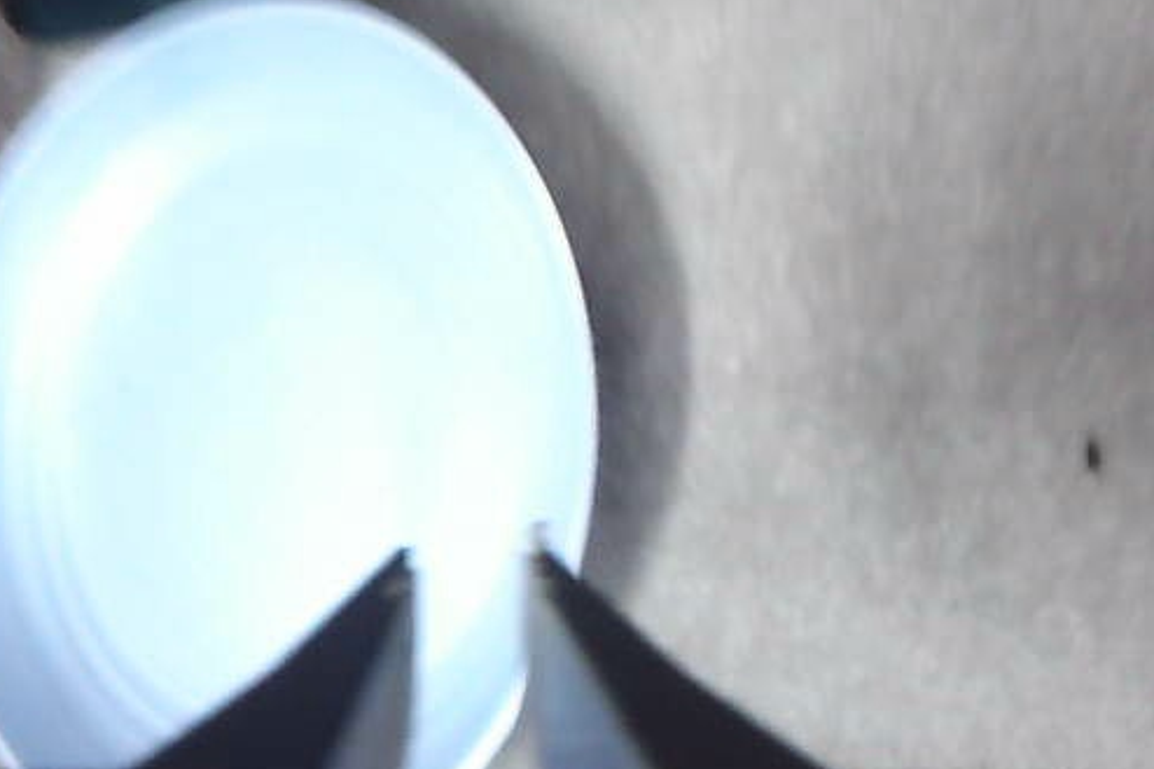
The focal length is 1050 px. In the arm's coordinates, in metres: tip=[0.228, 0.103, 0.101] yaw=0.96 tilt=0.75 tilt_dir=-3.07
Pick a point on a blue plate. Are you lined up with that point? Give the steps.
Blue plate: at (244, 351)
Spot straight below the gripper: (721, 607)
Error right in the image ≈ -0.121 m
Error up in the image ≈ 0.060 m
Image right, in the arm's axes = (cos(yaw), sin(yaw)) = (cos(0.96), sin(0.96)) = (0.574, 0.819)
Image up, in the arm's axes = (-sin(yaw), cos(yaw)) = (-0.819, 0.574)
Move = error right · image right + error up · image up = -0.121 · (0.574, 0.819) + 0.060 · (-0.819, 0.574) = (-0.119, -0.065) m
Goal = tip + move = (0.228, 0.103) + (-0.119, -0.065) = (0.109, 0.038) m
Length of the move = √((-0.119)² + (-0.065)²) = 0.136 m
Lined up (within 0.02 m)? 0.136 ≥ 0.02, so no
